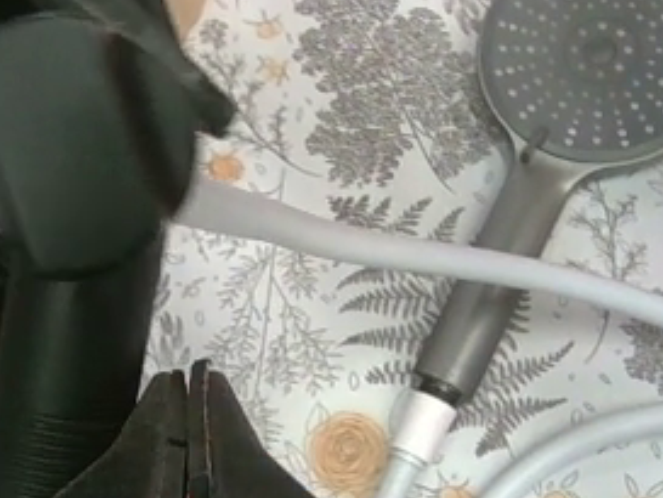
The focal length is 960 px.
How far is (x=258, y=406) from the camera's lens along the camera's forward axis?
48.6cm

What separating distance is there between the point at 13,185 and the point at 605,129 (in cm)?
43.0

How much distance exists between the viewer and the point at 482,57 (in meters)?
0.501

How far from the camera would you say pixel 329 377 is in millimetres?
487

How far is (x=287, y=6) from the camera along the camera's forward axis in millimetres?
575

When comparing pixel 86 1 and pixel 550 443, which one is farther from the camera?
pixel 550 443

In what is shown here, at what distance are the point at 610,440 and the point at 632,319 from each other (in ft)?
0.205

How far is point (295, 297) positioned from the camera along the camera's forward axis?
50.5cm

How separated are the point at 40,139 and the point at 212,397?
51 millimetres

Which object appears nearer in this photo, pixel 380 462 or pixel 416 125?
pixel 380 462

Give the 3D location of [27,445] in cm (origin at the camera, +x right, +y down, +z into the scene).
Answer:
(-6.0, 3.9, 18.3)

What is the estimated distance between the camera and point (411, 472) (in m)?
0.443

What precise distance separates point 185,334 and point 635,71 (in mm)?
261

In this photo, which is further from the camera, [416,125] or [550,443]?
[416,125]

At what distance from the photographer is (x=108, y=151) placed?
0.297ft

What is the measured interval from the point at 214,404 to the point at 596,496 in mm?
361

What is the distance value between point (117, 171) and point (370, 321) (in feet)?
1.335

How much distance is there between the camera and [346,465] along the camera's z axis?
18.46 inches

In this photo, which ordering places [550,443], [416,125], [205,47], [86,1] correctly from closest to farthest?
1. [86,1]
2. [550,443]
3. [416,125]
4. [205,47]

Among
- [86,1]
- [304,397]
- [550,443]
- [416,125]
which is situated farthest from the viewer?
[416,125]

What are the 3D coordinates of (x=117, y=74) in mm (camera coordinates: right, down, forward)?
(-21, -17, 92)

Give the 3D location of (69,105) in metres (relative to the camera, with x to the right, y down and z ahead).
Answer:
(-0.025, -0.014, 0.089)

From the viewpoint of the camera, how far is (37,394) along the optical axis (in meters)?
0.181
